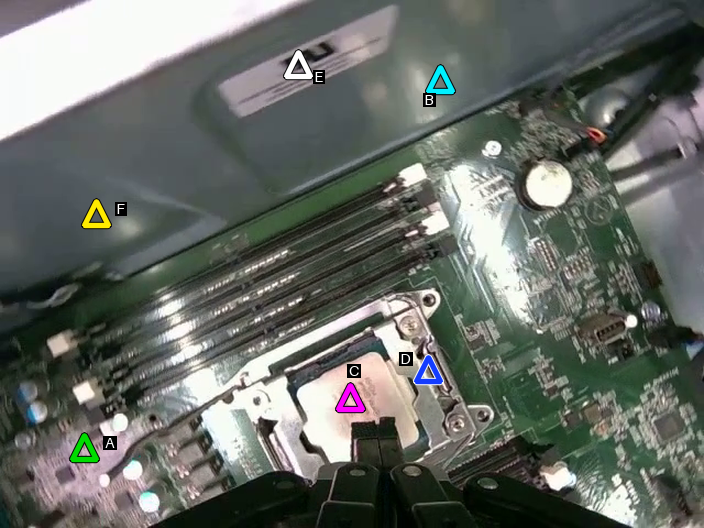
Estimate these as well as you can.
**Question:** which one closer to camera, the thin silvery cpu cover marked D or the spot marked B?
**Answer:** the spot marked B

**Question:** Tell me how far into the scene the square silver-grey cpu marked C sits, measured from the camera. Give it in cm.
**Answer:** 17.7 cm

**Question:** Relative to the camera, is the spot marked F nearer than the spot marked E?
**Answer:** no

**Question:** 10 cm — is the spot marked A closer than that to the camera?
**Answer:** no

